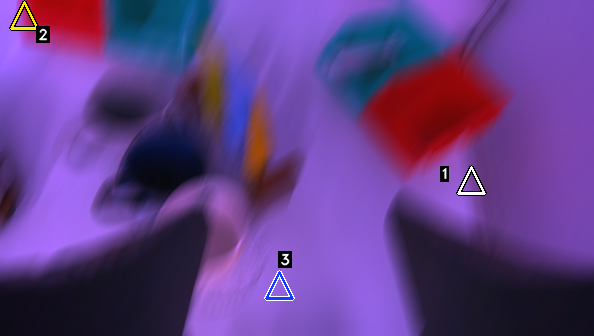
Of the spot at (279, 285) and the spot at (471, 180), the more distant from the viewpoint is the spot at (471, 180).
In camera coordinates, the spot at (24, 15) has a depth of 43.2 cm.
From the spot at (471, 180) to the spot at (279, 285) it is 34.6 cm.
